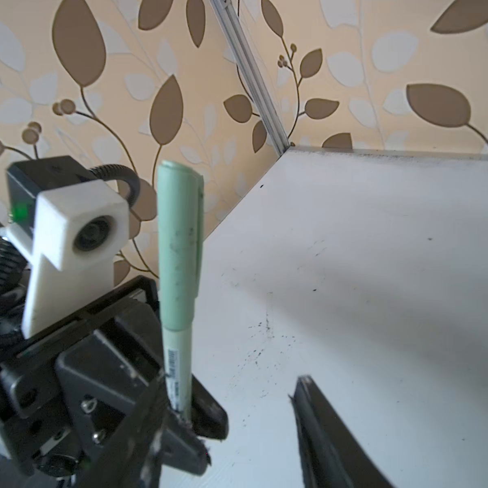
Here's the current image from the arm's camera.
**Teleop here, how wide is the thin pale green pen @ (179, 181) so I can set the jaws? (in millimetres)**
14 mm, roughly.

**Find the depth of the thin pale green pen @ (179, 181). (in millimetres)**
81 mm or so.

